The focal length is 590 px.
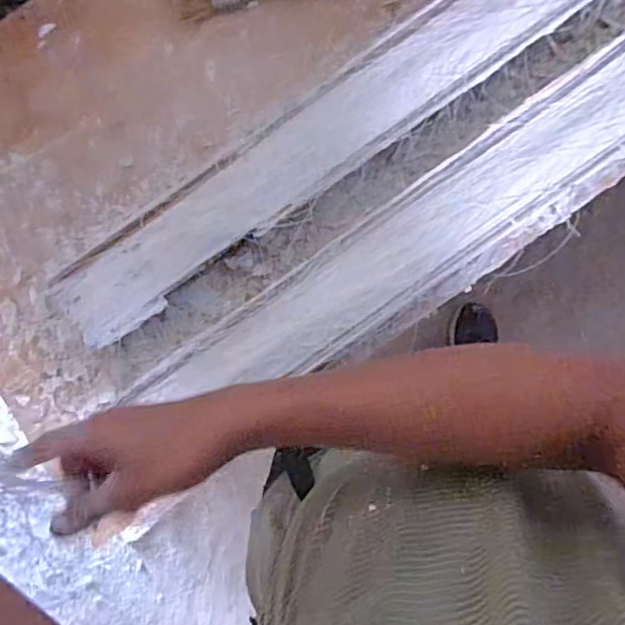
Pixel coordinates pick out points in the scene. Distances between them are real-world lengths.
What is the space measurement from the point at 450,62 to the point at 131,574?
54.52 inches

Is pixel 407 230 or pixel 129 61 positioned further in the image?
pixel 129 61

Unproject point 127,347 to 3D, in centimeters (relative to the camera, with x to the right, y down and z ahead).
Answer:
(-21.8, 4.1, 66.5)

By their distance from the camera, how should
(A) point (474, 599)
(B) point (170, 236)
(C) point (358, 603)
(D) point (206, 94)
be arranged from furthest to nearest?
(D) point (206, 94), (B) point (170, 236), (C) point (358, 603), (A) point (474, 599)

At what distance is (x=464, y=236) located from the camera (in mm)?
641

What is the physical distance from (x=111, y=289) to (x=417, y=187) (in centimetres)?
34.4

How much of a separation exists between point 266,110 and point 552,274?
1.100 m

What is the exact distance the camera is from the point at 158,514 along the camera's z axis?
145.7 centimetres

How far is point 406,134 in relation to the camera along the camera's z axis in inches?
25.46

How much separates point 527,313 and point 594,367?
0.220 m

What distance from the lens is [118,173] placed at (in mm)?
687

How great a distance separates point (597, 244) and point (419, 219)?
1097 mm

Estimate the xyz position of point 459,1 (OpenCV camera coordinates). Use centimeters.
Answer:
(15.3, -33.2, 65.0)

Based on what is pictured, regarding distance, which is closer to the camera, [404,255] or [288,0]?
[404,255]

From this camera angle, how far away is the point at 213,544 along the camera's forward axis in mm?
1479

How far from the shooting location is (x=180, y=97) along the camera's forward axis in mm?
700

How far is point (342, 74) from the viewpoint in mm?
646

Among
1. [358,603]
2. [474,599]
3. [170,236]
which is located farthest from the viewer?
[170,236]

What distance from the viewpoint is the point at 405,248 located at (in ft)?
2.075

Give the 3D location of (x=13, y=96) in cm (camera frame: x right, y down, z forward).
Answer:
(-36.9, -26.6, 69.0)

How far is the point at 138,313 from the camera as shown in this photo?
0.623 meters

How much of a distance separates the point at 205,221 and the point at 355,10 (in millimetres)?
320
